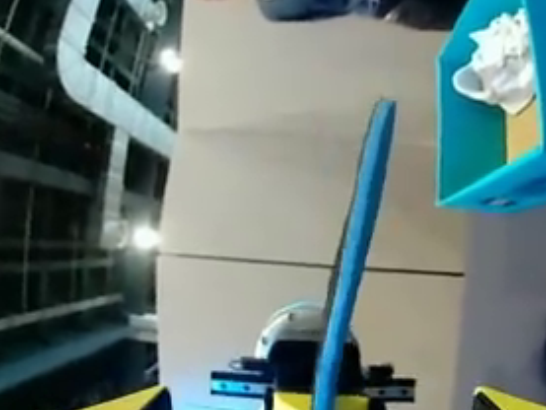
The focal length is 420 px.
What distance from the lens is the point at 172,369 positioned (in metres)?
1.974

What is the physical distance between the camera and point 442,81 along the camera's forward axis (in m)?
0.709

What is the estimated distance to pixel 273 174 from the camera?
1.989m

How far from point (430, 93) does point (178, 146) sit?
4.213 feet

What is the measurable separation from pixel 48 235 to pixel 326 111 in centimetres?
418.4

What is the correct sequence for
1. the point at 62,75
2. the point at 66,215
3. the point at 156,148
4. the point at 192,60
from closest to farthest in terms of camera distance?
1. the point at 192,60
2. the point at 62,75
3. the point at 66,215
4. the point at 156,148

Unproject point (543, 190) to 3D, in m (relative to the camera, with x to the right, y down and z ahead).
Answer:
(0.343, -0.026, 0.452)

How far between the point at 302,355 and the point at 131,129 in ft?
19.637

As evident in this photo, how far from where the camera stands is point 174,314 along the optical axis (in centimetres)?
196.4

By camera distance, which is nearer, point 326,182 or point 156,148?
point 326,182

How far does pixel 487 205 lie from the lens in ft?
2.016

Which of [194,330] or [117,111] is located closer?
[194,330]

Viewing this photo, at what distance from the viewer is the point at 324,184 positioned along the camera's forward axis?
6.380 feet

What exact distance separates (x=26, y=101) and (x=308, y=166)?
369.5 cm

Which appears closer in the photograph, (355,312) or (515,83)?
(515,83)

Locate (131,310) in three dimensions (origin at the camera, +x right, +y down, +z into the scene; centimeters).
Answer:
(-215.4, 152.3, 582.2)

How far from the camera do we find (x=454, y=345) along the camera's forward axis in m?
1.740

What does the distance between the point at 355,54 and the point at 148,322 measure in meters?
5.002

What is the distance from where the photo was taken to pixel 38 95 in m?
4.147

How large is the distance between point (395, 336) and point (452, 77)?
55.05 inches

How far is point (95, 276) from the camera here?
18.315ft

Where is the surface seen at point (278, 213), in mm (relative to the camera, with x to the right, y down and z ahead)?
(28, 41, 1949)

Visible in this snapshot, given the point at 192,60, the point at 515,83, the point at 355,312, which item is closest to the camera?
the point at 515,83
